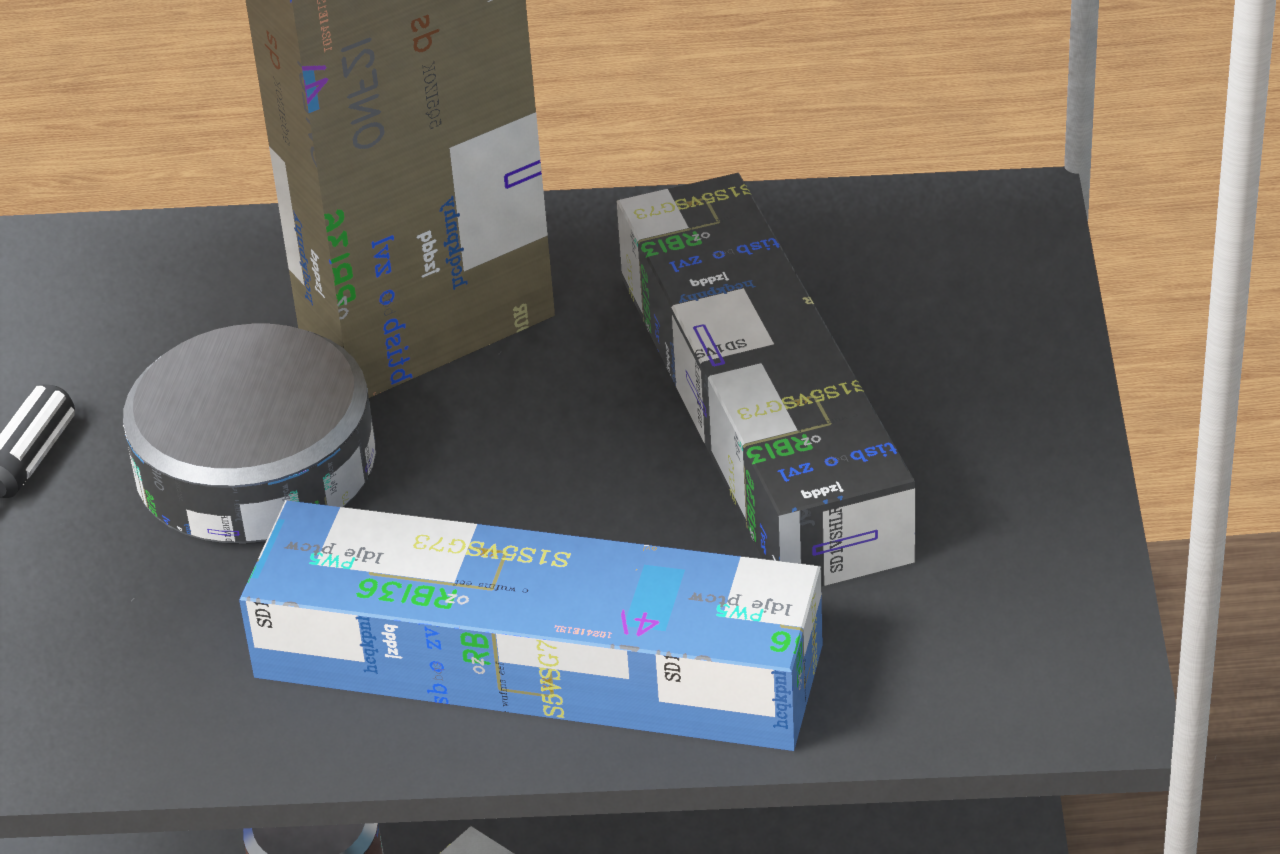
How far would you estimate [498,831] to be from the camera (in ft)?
4.645

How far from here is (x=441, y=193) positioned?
3.657 feet

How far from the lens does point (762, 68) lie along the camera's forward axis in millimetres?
3435

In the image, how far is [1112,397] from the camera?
1.129 m

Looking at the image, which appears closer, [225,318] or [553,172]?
[225,318]

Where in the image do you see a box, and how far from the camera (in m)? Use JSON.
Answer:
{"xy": [536, 623], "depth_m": 1.006}

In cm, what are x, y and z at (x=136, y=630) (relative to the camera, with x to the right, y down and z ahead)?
(-16.9, 6.8, 106.7)

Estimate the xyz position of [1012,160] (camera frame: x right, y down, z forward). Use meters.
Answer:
(0.385, -0.276, 3.287)

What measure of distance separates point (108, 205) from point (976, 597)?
2369 mm

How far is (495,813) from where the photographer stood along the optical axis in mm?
1008

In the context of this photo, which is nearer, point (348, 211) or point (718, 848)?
point (348, 211)

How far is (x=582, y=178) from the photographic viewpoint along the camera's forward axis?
330.4 centimetres

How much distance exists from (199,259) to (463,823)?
0.328 metres

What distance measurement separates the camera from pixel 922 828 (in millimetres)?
1404

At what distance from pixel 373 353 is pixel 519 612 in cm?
16.4

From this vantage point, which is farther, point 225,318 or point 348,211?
point 225,318

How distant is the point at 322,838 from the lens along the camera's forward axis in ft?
4.068

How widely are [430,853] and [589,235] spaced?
13.13 inches
